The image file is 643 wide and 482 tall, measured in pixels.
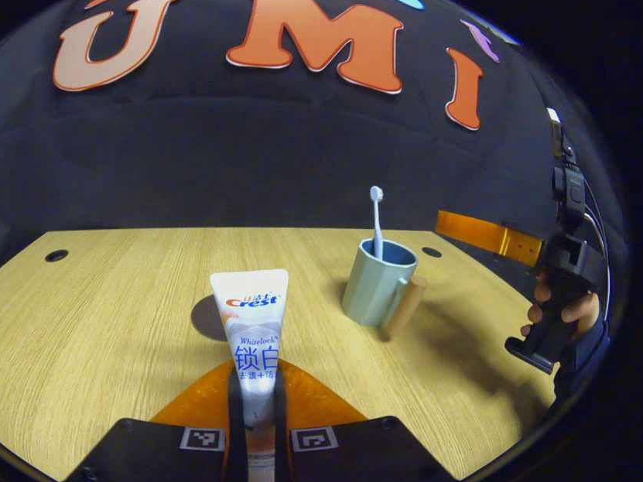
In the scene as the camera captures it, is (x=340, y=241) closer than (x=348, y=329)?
No

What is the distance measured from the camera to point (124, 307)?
254 mm

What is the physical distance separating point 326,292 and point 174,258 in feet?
0.950

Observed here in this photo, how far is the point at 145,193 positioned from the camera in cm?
41.7

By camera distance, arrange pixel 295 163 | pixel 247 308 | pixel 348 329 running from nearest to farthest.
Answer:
1. pixel 247 308
2. pixel 348 329
3. pixel 295 163

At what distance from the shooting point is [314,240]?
1.877 feet

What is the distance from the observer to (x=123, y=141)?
337 mm

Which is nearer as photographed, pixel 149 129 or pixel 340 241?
pixel 149 129

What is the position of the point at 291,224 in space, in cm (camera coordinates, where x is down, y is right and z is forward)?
(-4.5, -7.2, 59.5)

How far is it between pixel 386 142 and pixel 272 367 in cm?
57.6

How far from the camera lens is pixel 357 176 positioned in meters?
0.575

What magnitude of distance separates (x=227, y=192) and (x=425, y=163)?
515mm

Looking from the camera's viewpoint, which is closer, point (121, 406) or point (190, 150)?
point (121, 406)

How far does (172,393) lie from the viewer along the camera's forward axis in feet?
0.548

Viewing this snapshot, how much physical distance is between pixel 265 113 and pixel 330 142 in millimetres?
156

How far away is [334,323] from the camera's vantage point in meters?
0.333

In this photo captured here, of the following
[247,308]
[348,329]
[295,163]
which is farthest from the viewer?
[295,163]

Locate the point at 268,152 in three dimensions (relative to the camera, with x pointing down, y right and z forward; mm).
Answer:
(-208, -100, 470)

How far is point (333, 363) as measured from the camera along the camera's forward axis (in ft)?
0.866

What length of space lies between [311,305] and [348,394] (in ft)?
0.550

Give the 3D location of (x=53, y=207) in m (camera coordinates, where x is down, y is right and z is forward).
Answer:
(-0.113, -0.627, 0.322)

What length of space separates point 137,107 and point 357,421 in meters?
0.569

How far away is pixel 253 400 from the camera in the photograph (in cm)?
8.5
